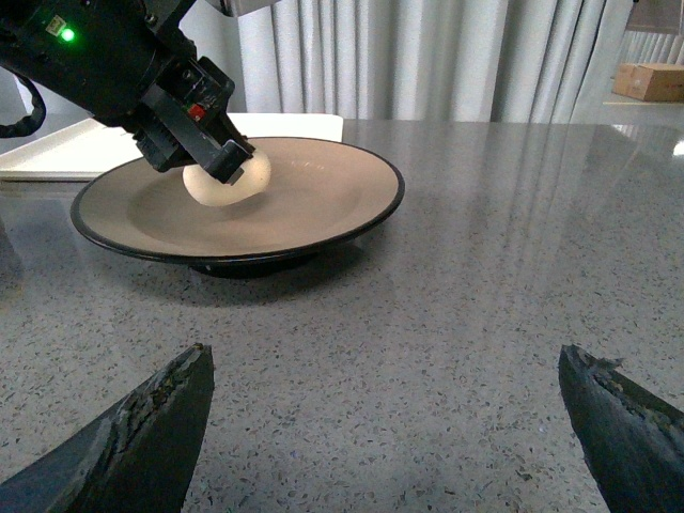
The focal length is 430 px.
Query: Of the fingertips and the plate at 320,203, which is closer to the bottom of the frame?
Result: the fingertips
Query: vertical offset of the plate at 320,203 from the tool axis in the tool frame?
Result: 61 millimetres down
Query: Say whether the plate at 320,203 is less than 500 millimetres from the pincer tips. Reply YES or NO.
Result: YES
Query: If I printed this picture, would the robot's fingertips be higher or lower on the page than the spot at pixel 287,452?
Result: higher
